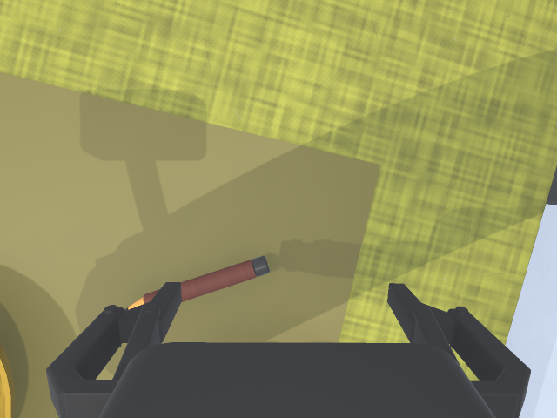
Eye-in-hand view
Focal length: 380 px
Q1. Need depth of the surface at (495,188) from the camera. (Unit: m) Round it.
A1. 0.26m

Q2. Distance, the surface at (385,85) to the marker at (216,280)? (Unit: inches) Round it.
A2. 7in

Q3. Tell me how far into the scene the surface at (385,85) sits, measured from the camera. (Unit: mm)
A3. 255mm

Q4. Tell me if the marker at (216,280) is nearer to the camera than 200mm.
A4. no

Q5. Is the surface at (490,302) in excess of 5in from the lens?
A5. yes

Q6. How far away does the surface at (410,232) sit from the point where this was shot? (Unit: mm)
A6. 261mm

